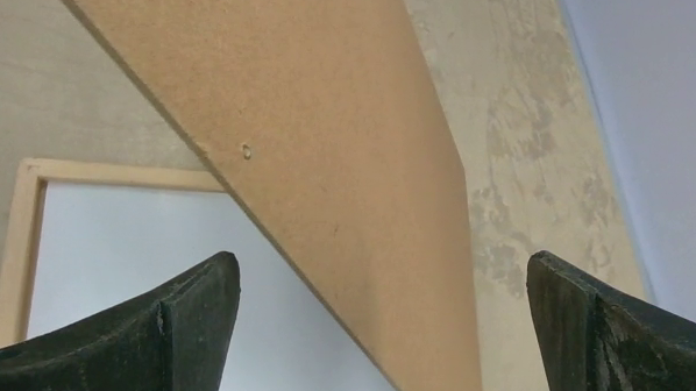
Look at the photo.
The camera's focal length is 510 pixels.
By how much, and which way, is the brown backing board at 247,18 off to the side of the gripper? Roughly is fine.
Answer:
4 cm left.
Going 3.7 cm along the direction the fingers point: short of the brown backing board at 247,18 still?
Answer:
Yes.
